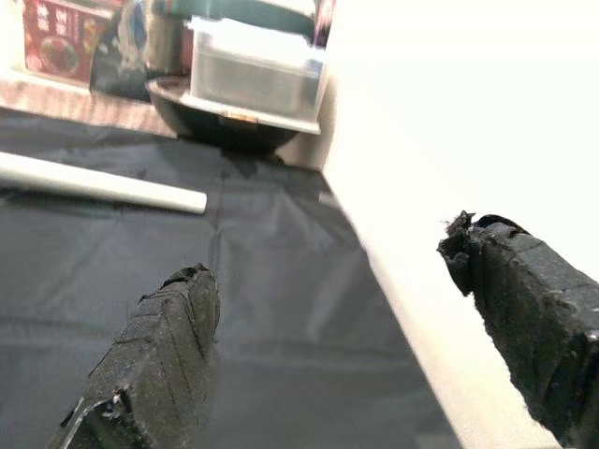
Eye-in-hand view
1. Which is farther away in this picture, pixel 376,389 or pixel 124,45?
pixel 124,45
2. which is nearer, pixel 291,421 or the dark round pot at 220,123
pixel 291,421
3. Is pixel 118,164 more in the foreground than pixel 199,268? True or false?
false
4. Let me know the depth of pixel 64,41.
826 mm
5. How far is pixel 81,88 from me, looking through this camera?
801 mm
